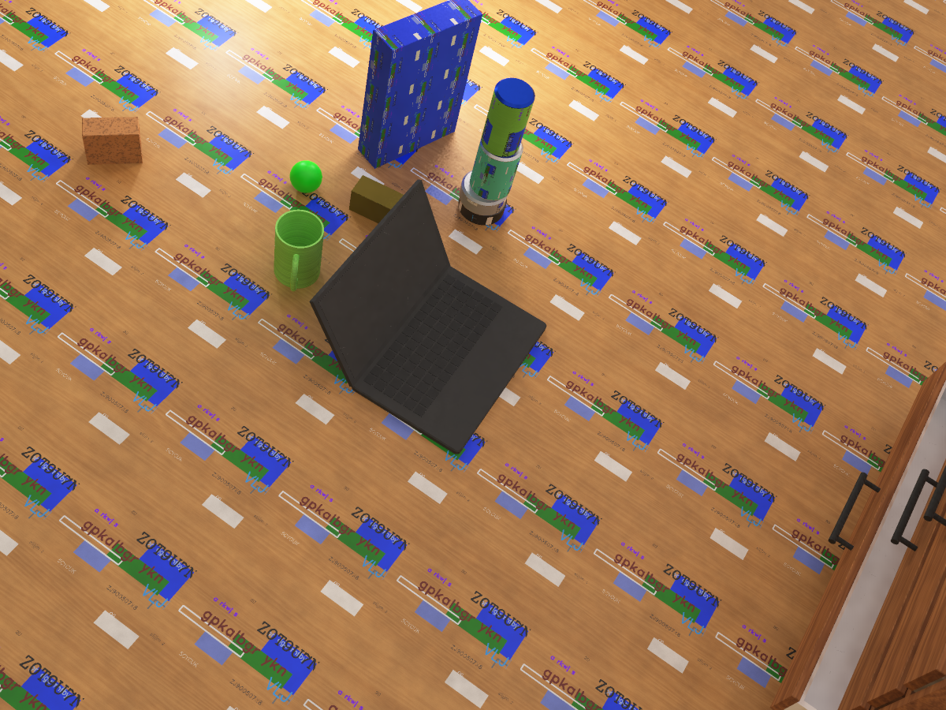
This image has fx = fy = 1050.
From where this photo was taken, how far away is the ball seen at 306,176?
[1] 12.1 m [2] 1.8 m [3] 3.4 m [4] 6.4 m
[2]
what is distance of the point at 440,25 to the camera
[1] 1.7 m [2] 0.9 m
[1]
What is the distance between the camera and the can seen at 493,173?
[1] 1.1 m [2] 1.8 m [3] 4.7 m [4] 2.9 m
[2]
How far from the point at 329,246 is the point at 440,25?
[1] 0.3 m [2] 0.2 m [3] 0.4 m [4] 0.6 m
[3]
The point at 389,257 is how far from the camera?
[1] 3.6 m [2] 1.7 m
[2]
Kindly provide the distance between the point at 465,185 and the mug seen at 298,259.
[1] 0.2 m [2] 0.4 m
[2]
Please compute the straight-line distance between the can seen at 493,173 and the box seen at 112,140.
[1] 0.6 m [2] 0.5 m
[1]
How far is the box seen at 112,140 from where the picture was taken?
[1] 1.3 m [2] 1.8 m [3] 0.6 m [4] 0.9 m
[2]
